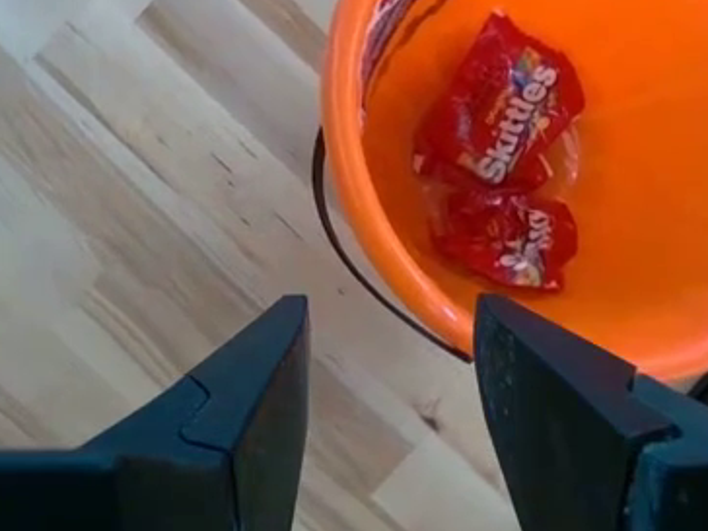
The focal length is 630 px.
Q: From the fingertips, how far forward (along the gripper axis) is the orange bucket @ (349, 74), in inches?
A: 3.4
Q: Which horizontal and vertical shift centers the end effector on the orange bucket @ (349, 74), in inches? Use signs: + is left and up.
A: (0.3, 1.1)
